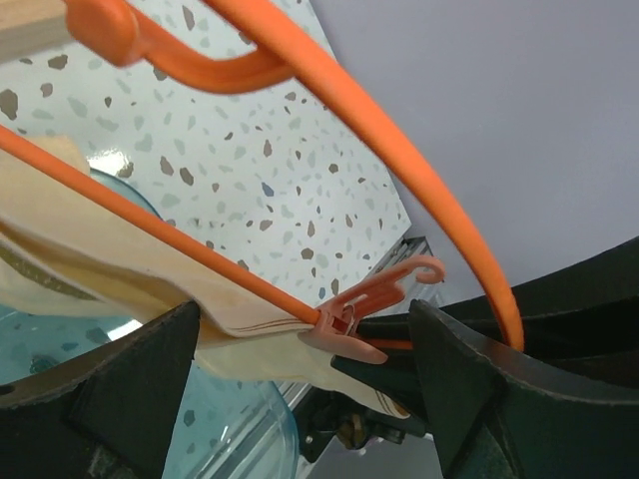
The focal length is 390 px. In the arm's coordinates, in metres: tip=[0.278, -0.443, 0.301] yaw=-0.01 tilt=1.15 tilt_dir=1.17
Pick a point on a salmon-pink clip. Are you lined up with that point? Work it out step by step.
Salmon-pink clip: pixel (380, 291)
Going straight down, the gripper lands at: (285, 306)
Error right in the image ≈ 0.019 m
Error up in the image ≈ 0.005 m
Image right, in the arm's axes = (cos(yaw), sin(yaw)) = (cos(-0.01), sin(-0.01)) = (1.000, -0.010)
Image up, in the arm's axes = (-sin(yaw), cos(yaw)) = (0.010, 1.000)
Move = error right × image right + error up × image up = 0.019 × (1.000, -0.010) + 0.005 × (0.010, 1.000) = (0.019, 0.005) m
Target = tip + move = (0.278, -0.443) + (0.019, 0.005) = (0.297, -0.438) m
Length of the move = √(0.019² + 0.005²) = 0.01965 m
Lined up (within 0.02 m)? 0.01965 < 0.02, so yes
